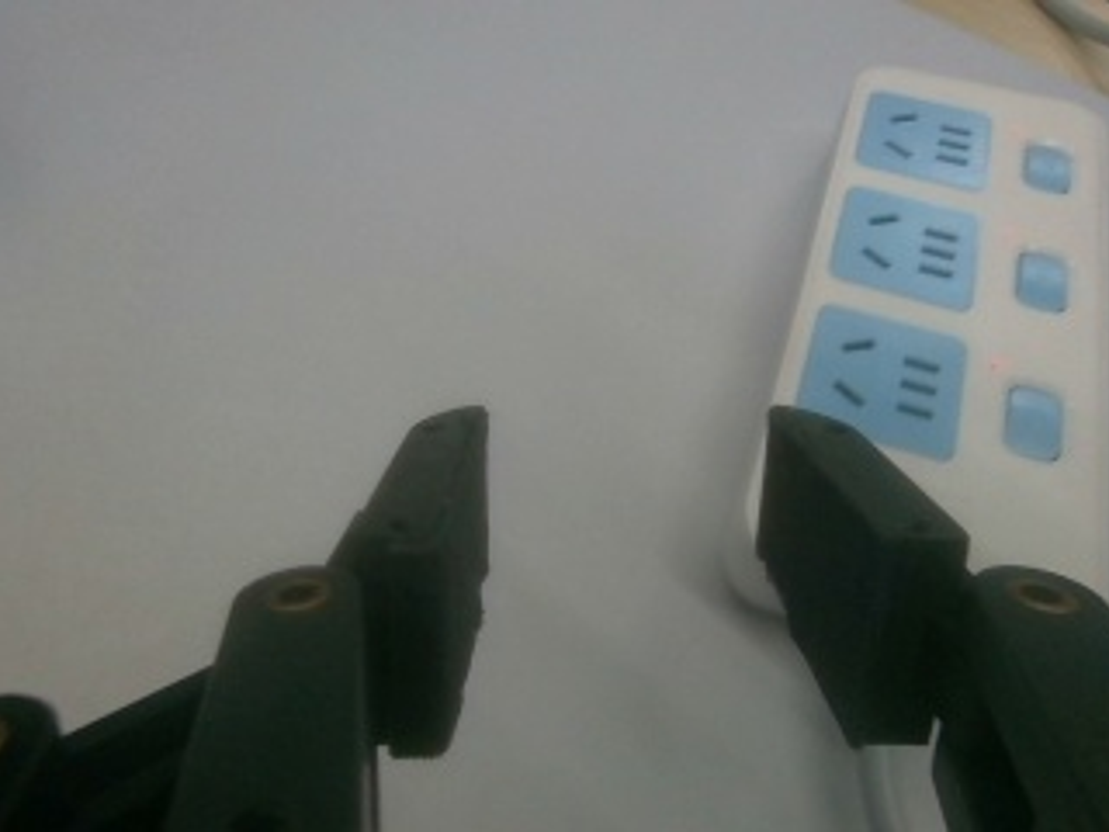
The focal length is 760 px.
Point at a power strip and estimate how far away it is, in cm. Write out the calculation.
Location: (947, 344)
Opposite edges: (791, 331), (1107, 331)
Apparent size = 1107 - 791 = 316 px
Actual size ≈ 7.5 cm
Depth = focal length * actual size / apparent size = 760 * 7.5 / 316 = 18.0 cm
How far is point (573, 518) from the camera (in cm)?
18.4
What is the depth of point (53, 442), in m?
0.196
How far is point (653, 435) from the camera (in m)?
0.195
